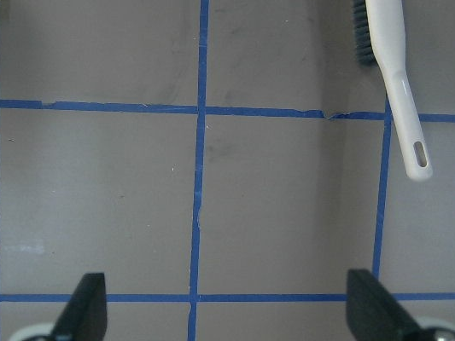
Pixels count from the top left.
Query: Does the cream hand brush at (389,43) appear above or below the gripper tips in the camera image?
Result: above
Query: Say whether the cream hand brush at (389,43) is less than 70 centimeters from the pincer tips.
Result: yes
